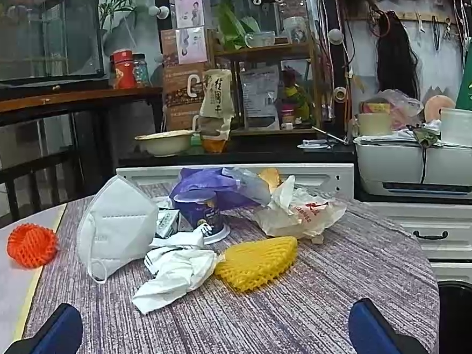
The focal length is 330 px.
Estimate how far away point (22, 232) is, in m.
0.445
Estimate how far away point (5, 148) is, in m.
1.296
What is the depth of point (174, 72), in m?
1.205
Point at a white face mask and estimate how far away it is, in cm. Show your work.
Location: (118, 224)
Edges: (87, 272), (142, 192)
Span in the image = sqrt((142 - 87)**2 + (272 - 192)**2) = 97 px
Real span ~ 11.7 cm
Depth = focal length * real span / span in the image = 330 * 11.7 / 97 = 39.8 cm
